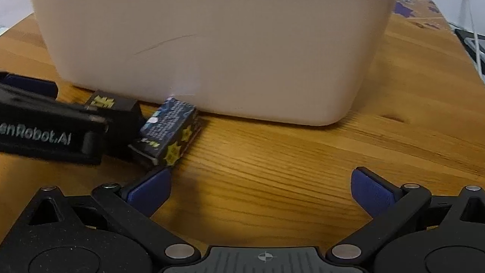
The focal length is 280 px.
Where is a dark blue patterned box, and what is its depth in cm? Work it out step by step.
Pixel: (170, 130)
Opposite edges: (146, 121), (186, 150)
Span in pixels = sqrt((186 - 146)^2 + (150 - 121)^2) = 49 px
True span ≈ 3.3 cm
Distance from the camera = focal length * true span / span in pixels = 280 * 3.3 / 49 = 18.9 cm
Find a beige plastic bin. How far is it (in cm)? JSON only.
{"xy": [210, 20], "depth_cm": 14.9}
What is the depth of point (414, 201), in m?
0.079
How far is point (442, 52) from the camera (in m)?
0.351
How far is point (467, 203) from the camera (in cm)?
7.1
